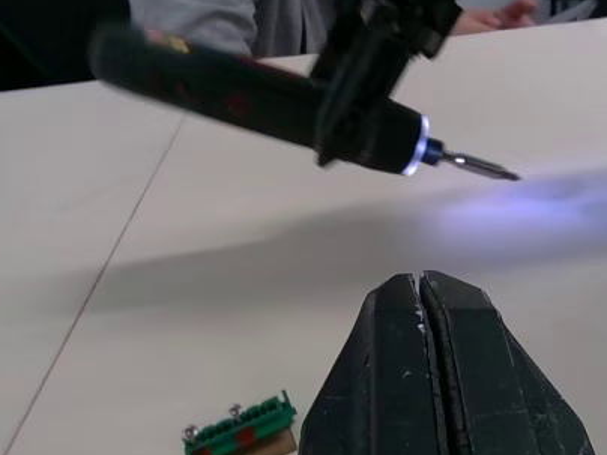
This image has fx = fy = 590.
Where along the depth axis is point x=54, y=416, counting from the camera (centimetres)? 29.4
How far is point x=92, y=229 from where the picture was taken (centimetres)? 42.1
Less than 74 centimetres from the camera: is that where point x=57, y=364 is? yes
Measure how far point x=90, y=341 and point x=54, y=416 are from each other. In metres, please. 0.047
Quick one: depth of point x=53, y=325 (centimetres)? 34.8
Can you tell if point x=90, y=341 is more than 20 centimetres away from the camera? yes
